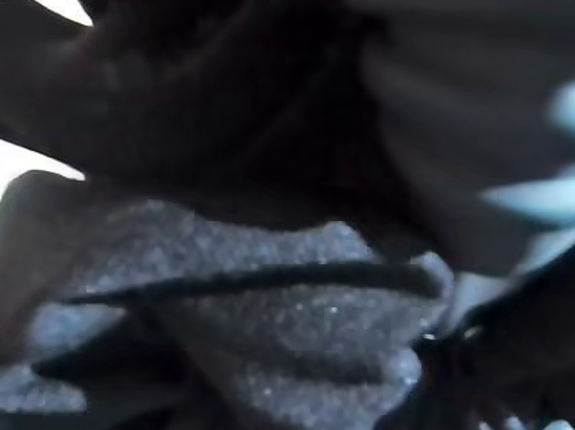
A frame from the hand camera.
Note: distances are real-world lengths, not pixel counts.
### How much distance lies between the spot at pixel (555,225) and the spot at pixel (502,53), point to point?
27 mm

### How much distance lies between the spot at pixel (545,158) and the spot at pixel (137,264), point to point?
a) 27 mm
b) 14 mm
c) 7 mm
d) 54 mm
d) 54 mm

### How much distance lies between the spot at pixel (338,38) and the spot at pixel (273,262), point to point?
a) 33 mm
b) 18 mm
a) 33 mm

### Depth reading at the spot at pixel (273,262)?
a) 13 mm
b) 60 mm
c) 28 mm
b) 60 mm

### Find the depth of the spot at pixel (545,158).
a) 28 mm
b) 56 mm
b) 56 mm

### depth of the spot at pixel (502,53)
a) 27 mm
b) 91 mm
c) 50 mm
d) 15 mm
c) 50 mm

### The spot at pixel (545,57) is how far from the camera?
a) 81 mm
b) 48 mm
b) 48 mm

